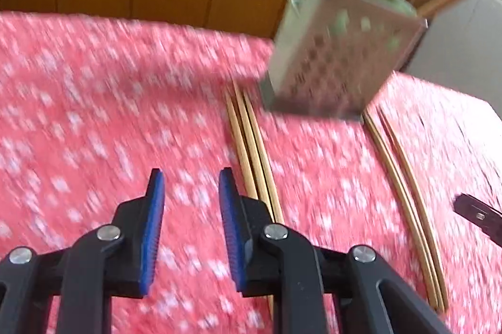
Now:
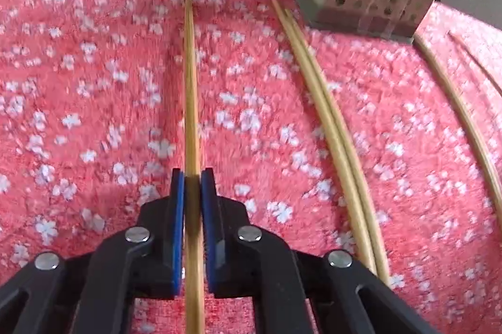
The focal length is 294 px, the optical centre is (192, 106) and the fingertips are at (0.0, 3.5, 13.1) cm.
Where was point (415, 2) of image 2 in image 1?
[364, 88]
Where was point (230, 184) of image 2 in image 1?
[181, 244]
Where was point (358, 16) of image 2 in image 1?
[310, 102]
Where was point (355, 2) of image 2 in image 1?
[308, 90]
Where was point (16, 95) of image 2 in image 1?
[13, 155]
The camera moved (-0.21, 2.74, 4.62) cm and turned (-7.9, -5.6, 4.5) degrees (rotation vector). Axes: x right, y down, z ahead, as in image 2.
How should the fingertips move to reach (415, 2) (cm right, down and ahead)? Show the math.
Match in image 1: (364, 88)
Lens distortion: too large to triangulate
Depth by eye ≈ 20.4 cm
Right of the camera ≈ 21.1 cm
Down from the camera ≈ -9.9 cm
Offset = (right, down, depth) - fingertips = (21.1, -9.9, 20.4) - (0.0, 3.5, 13.1) = (21.1, -13.4, 7.3) cm
Between the fingers? no
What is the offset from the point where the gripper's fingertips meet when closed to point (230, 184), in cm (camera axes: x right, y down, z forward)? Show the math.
Match in image 1: (181, 244)
Lens distortion: too large to triangulate
Depth by eye ≈ 14.3 cm
Right of the camera = (x - centre x) × depth / focal length = (230 - 192) × 14.3 / 294 = 1.8 cm
Down from the camera = (y - centre y) × depth / focal length = (184 - 106) × 14.3 / 294 = 3.8 cm
Offset = (right, down, depth) - fingertips = (1.8, 3.8, 14.3) - (0.0, 3.5, 13.1) = (1.8, 0.3, 1.2) cm
Between the fingers? maybe
